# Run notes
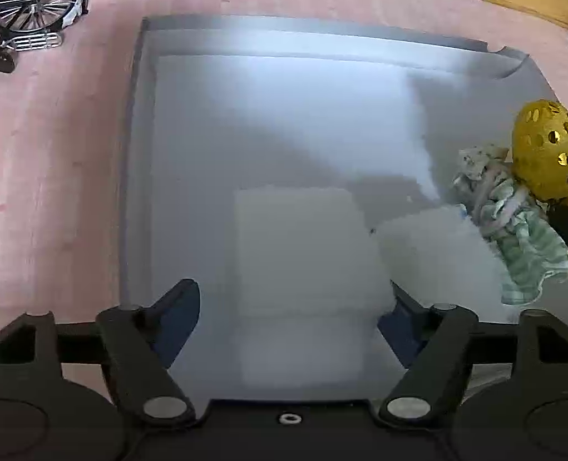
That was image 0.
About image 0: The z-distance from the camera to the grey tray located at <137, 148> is 19.5 centimeters.
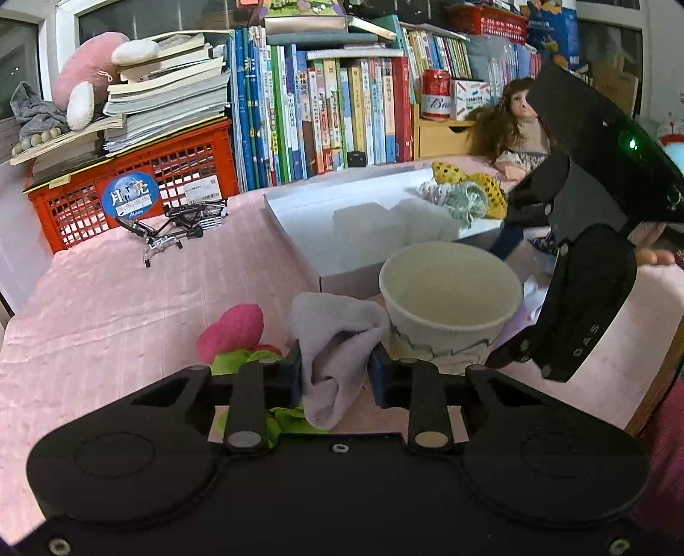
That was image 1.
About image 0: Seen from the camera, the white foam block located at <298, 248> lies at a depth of 14.4 centimeters.
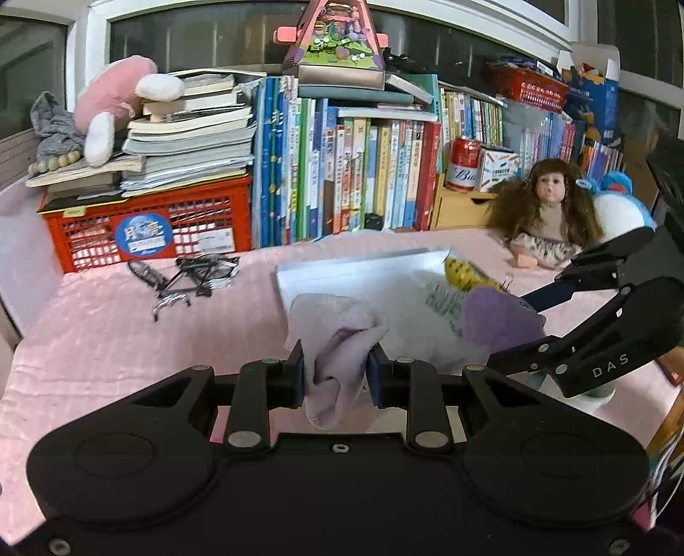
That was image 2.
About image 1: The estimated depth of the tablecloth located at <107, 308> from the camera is 28.9 centimeters.
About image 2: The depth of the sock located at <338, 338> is 13.2 centimeters.
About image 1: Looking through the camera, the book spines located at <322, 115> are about 56.5 centimeters away.
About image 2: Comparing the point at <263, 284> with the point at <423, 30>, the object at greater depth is the point at <423, 30>.
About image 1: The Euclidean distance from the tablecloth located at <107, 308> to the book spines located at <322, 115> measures 49.4 centimeters.
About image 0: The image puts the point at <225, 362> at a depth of 18.2 centimeters.
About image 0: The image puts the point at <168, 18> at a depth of 22.2 centimeters.
